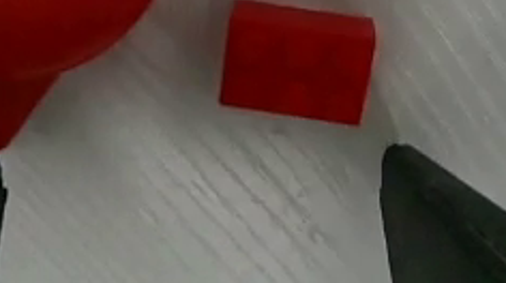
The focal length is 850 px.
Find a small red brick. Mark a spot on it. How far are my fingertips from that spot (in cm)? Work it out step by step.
Where the fingertips would meet: at (191, 167), depth: about 14.9 cm
Small red brick: at (299, 58), depth: about 13.5 cm
Ahead = object depth - fingertip depth = 13.5 - 14.9 = -1.4 cm
Right of the fingertips: about 1.8 cm
Down from the fingertips: about -1.9 cm
Total distance = sqrt(ahead^2 + right^2 + down^2) = sqrt((-1.4)^2 + 1.8^2 + (-1.9)^2) = 3.0 cm
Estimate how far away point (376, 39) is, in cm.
14.2
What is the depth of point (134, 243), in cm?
16.4
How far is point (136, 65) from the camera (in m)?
0.149
